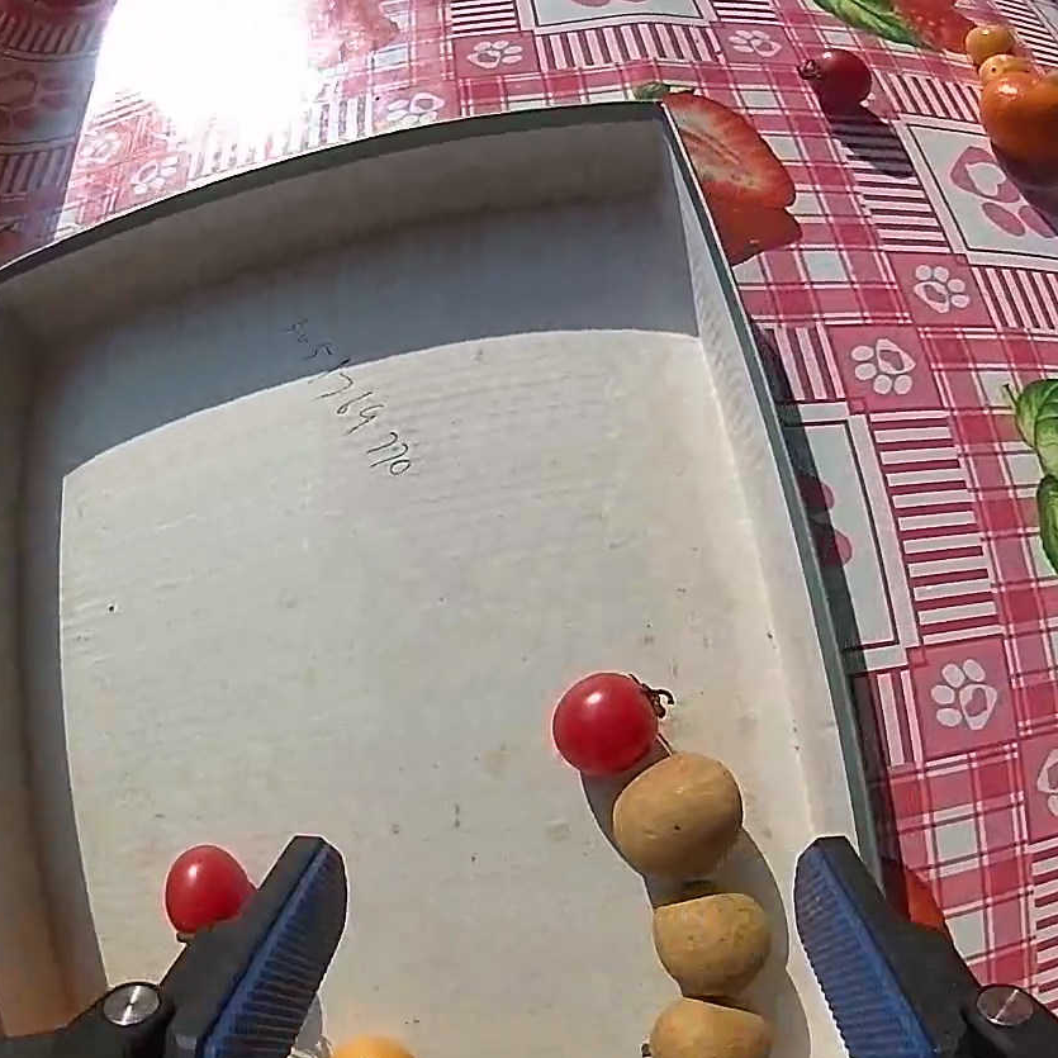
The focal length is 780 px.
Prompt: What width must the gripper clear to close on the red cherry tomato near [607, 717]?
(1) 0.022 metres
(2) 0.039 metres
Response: (1) 0.022 metres

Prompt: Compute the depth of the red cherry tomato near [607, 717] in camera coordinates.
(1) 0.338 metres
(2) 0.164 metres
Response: (2) 0.164 metres

